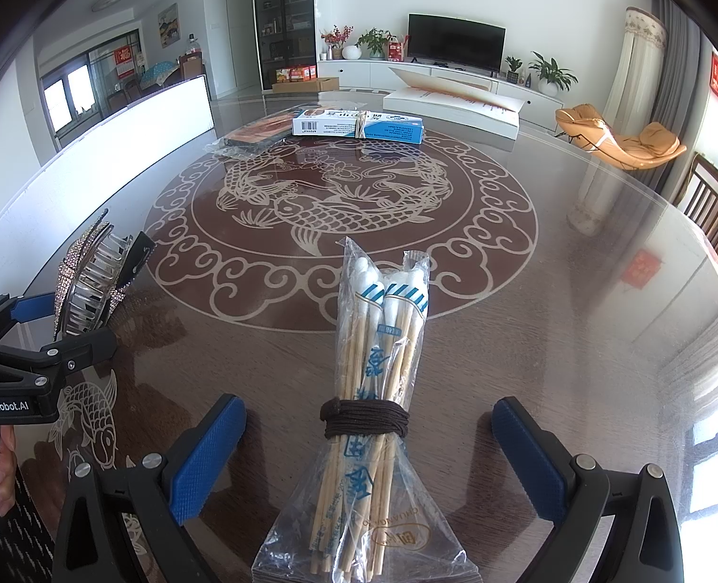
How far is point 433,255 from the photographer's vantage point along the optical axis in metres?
0.166

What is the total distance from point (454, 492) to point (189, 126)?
1.712ft

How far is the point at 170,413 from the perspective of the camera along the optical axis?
10.6cm

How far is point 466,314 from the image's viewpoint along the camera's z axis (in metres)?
0.139

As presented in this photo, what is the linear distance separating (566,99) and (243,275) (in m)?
3.005

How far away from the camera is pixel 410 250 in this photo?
0.169 meters

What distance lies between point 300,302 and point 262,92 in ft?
12.954

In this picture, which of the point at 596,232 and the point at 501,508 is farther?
the point at 596,232

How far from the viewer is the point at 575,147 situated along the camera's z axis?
359 mm

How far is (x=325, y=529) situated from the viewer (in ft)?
0.189

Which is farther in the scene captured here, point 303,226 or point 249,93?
point 249,93

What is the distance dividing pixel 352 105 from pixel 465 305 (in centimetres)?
35.9

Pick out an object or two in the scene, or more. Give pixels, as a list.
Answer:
- dark brown cord [365, 417]

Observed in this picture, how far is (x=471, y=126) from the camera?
1.127 ft

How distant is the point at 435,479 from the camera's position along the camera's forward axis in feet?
0.295

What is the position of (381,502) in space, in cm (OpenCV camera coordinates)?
(0.6, 5.6, 6.3)

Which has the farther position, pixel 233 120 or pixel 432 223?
pixel 233 120

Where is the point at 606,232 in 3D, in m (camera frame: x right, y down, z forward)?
(0.228, -0.061, 0.194)
